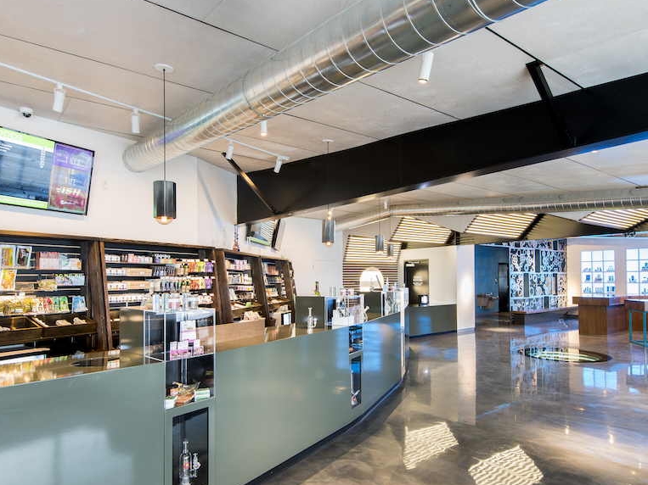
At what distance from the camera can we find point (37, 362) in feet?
10.1

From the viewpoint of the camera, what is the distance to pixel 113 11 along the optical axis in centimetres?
320

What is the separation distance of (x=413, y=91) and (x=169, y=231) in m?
4.43

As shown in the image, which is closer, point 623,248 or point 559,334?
point 559,334

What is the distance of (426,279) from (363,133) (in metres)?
9.55

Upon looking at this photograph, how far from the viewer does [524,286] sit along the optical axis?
60.8ft

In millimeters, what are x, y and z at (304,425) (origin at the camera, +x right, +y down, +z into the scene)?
(-178, 1703, 3905)

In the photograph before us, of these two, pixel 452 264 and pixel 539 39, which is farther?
pixel 452 264

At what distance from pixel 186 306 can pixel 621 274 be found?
1898 centimetres

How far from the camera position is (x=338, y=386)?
453 cm

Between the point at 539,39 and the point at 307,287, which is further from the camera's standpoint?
the point at 307,287

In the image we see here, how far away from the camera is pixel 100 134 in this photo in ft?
20.6

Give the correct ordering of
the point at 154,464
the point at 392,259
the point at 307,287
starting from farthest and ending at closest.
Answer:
the point at 392,259 → the point at 307,287 → the point at 154,464

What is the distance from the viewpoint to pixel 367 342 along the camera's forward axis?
5392mm

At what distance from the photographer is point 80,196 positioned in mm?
5969

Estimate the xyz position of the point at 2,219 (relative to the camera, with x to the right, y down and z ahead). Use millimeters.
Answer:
(-3880, -262, 5317)

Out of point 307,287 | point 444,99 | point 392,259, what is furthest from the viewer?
point 392,259

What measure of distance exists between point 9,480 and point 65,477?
26cm

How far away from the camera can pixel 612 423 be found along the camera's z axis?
469 cm

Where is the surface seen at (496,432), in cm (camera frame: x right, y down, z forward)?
(184, 204, 446)

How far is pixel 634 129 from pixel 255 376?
154 inches

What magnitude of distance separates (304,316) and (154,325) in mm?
2719

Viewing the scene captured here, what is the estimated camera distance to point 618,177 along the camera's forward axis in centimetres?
760
